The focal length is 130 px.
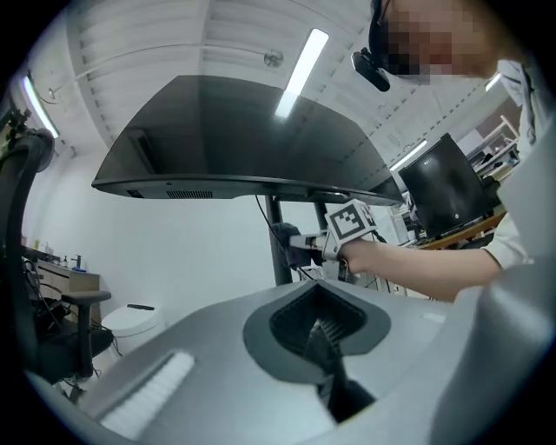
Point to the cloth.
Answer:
(286,235)

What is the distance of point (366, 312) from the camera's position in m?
0.052

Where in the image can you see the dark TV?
(235, 149)
